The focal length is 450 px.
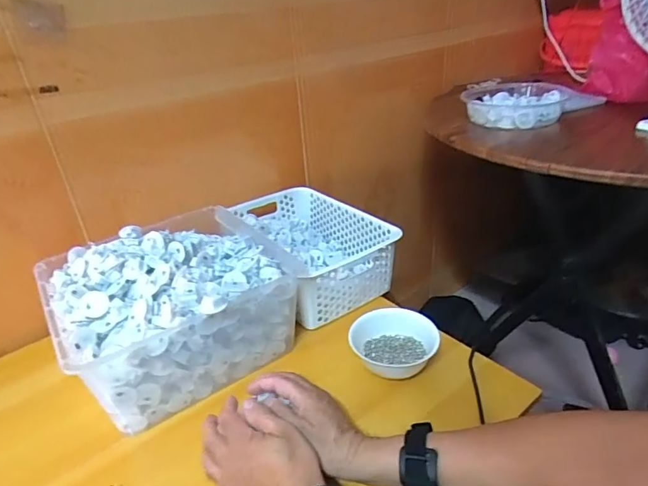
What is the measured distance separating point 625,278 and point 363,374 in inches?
38.88

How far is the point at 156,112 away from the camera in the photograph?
0.732 m

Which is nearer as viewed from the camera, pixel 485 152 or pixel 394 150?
pixel 485 152

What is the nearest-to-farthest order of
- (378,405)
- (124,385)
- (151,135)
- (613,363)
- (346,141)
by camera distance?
(124,385) < (378,405) < (151,135) < (346,141) < (613,363)

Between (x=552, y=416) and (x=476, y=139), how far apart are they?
1.511 feet

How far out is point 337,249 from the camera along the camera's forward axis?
0.822 meters

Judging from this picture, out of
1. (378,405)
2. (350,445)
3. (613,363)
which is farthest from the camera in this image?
(613,363)

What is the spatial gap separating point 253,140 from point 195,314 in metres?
0.473

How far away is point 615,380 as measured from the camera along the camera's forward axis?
115.5 cm

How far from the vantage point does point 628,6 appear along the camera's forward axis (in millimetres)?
620

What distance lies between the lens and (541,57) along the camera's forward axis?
122.7cm

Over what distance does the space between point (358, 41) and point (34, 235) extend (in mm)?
661

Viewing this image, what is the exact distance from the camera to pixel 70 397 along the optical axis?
601 millimetres

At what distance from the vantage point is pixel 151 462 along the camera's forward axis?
50.7 centimetres

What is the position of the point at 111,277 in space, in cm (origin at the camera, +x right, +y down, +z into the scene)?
(-28.1, 4.5, 58.9)

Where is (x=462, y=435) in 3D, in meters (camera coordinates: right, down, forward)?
(0.130, 0.180, 0.416)

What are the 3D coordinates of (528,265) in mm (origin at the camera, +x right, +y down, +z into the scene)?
(648, 72, 1421)

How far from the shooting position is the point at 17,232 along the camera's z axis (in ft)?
2.182

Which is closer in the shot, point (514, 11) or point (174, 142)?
point (174, 142)

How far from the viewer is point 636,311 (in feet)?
3.949

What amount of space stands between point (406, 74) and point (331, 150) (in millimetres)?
228

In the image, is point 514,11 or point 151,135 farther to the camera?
point 514,11

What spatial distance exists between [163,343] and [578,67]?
3.714 ft
